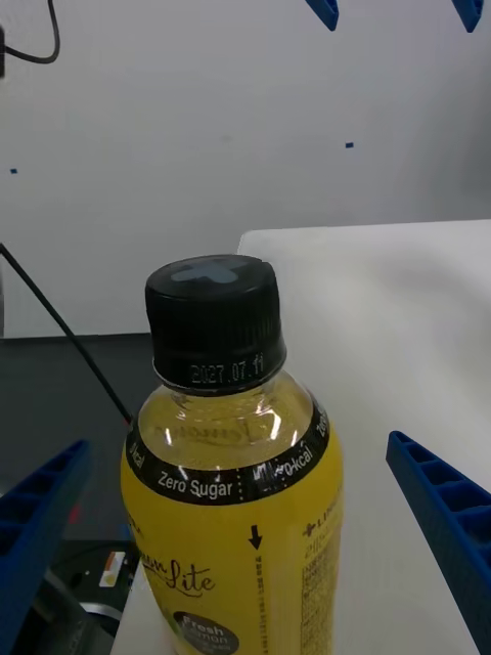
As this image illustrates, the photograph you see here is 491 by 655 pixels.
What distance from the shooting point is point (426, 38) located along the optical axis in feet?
4.547

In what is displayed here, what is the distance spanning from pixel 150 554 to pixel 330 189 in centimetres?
170.1

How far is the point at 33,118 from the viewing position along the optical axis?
5.051 ft

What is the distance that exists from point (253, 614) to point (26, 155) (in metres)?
1.906

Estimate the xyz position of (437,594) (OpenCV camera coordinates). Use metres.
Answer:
(0.108, 0.145, 0.218)

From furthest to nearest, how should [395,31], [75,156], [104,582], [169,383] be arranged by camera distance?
[75,156]
[395,31]
[104,582]
[169,383]

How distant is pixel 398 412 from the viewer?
35.2 centimetres

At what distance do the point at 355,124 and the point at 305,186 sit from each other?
11.37 inches

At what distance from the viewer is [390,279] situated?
0.620 metres

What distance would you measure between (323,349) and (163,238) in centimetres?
143.1

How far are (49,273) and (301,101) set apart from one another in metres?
1.301

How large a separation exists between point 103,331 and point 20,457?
0.761 metres

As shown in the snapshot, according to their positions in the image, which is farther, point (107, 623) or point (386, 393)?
point (107, 623)

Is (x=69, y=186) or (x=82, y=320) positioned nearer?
(x=69, y=186)

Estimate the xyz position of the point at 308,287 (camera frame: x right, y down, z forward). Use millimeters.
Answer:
(102, -67, 613)

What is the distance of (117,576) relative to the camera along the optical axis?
2.543 feet

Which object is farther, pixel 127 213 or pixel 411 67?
pixel 127 213

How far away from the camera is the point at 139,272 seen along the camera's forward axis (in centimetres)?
182.5

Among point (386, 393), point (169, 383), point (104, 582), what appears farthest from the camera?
point (104, 582)

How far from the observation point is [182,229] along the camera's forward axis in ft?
5.670

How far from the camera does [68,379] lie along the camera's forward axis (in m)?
1.738

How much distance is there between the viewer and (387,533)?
25.1cm

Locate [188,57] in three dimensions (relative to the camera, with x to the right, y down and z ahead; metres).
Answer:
(-0.189, -0.986, 1.434)
